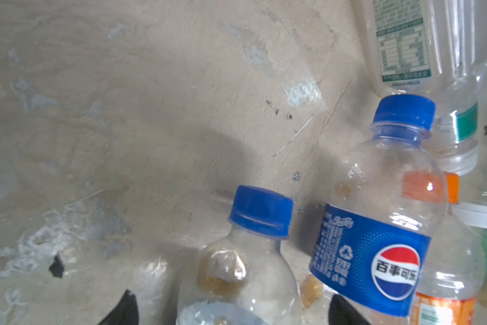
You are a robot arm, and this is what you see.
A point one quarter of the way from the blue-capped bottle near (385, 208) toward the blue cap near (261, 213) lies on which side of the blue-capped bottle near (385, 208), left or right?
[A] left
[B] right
[A] left

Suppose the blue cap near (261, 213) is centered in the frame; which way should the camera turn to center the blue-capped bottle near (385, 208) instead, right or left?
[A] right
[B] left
[A] right

